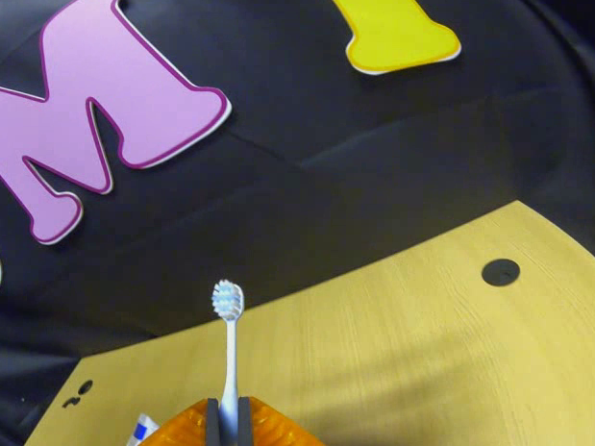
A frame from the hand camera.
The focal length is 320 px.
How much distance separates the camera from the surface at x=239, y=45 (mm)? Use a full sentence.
The surface at x=239, y=45 lies at roughly 292 millimetres from the camera.
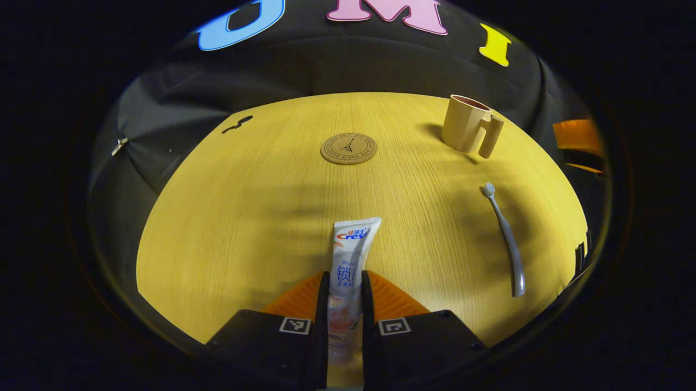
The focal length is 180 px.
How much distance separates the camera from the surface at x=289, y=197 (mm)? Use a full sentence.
The surface at x=289, y=197 lies at roughly 203 millimetres from the camera.
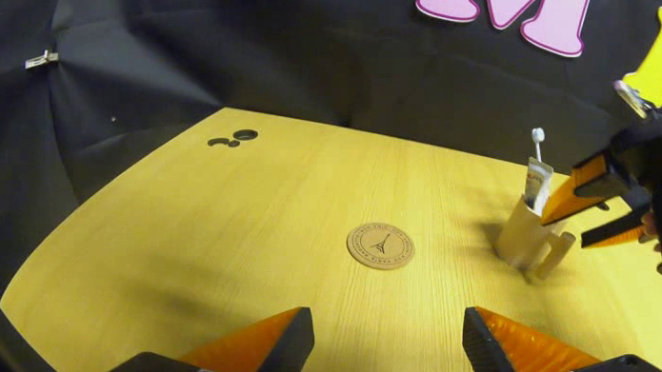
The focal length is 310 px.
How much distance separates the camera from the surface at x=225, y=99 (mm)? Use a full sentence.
The surface at x=225, y=99 lies at roughly 692 millimetres from the camera.
